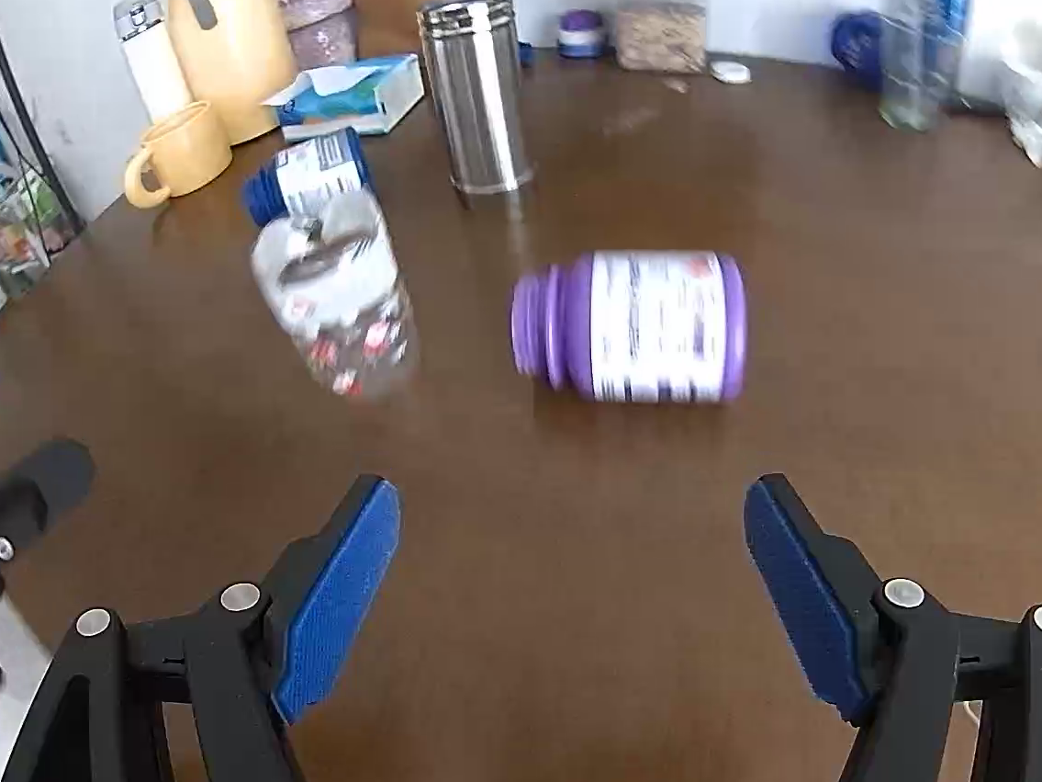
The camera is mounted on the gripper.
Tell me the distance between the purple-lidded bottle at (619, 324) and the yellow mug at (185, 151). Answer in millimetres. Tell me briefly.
523 mm
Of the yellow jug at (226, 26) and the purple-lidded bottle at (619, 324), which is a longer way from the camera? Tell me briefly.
Farther: the yellow jug
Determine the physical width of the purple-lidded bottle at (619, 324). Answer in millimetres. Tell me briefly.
65 mm, roughly.
